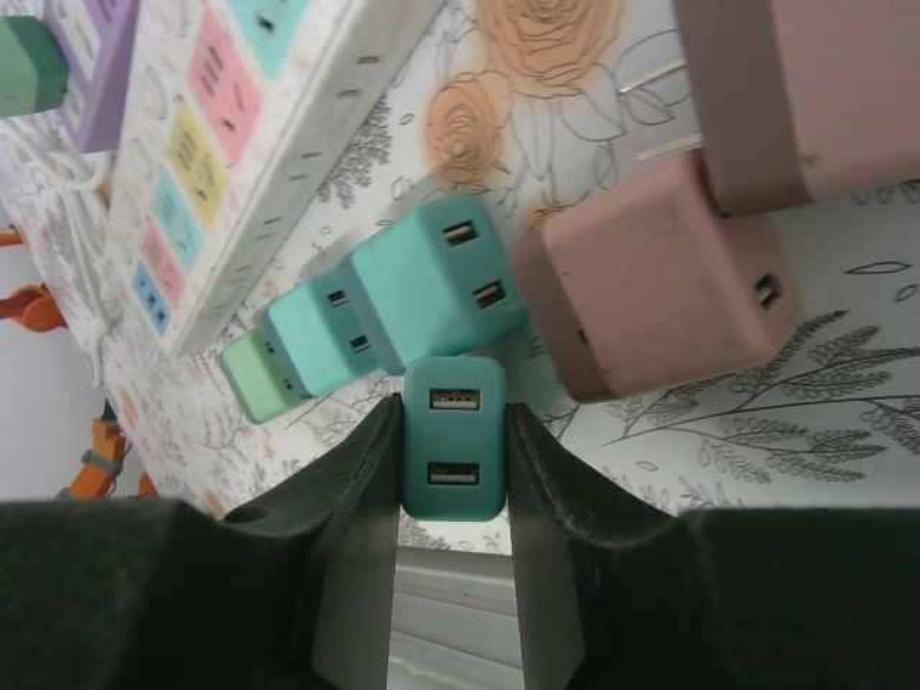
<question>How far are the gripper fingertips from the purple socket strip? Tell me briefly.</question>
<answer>roughly 21.1 centimetres</answer>
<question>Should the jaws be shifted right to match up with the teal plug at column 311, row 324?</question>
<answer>No</answer>
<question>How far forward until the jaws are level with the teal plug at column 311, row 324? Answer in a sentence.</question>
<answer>The teal plug at column 311, row 324 is 5.1 centimetres ahead.</answer>
